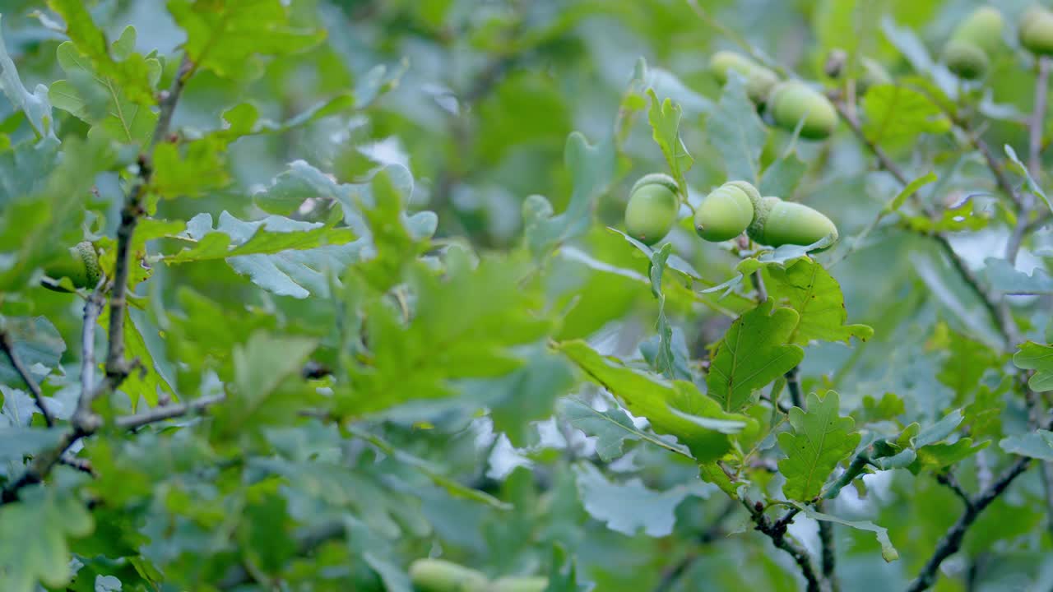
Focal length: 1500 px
The green acorn at column 789, row 224 or the spot at pixel column 977, row 56: which one is nearer the camera?
Answer: green acorn at column 789, row 224
Which has the larger depth value, the green oak leaf at column 664, row 403 or the thin twig at column 939, row 236?
Answer: thin twig
Is the camera closer to the spot at pixel column 960, row 53 than to the spot at pixel column 813, row 114? Answer yes or no.
Answer: No.
Compute the depth of the spot at pixel column 932, row 374 in camera coordinates. I need it in inches. Digits only.
Answer: 22.8
